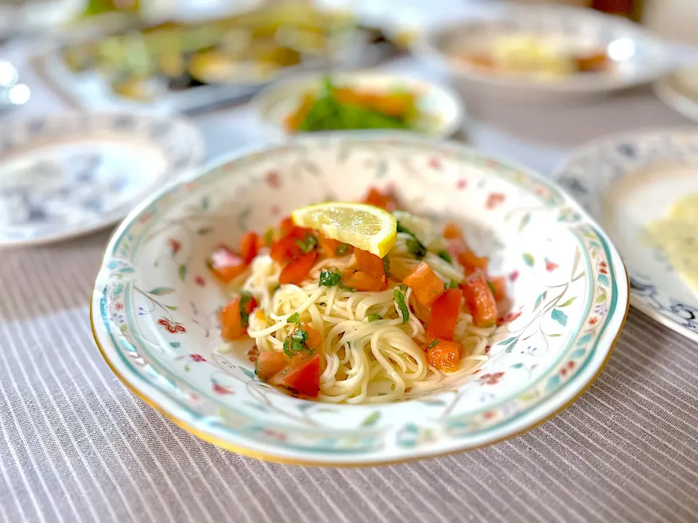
How broad is the cooked angel hair pasta?
Options: 2.0 cm | 6.7 cm | 3.6 cm | 12.3 cm
12.3 cm
From this vantage point, how far off is the plate of noodles @ (x=360, y=301)?
Options: 25.3 cm | 35.5 cm
35.5 cm
From the image, estimate how long the blurred background plate @ (x=543, y=53) really is.
Options: 20.3 cm | 9.5 cm
20.3 cm
Please tell me the depth of the cooked angel hair pasta as seen from the camera.
Options: 35.3 cm | 51.3 cm
35.3 cm
